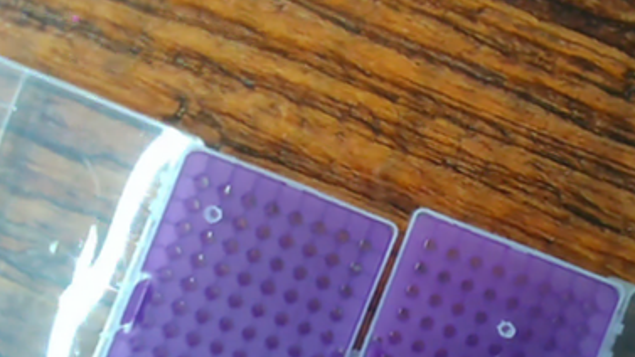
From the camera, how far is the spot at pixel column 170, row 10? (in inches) ~12.7 in
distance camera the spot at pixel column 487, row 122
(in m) ~0.311 m
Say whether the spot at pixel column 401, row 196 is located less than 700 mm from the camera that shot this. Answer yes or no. yes
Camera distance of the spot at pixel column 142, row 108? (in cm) ~32.4 cm
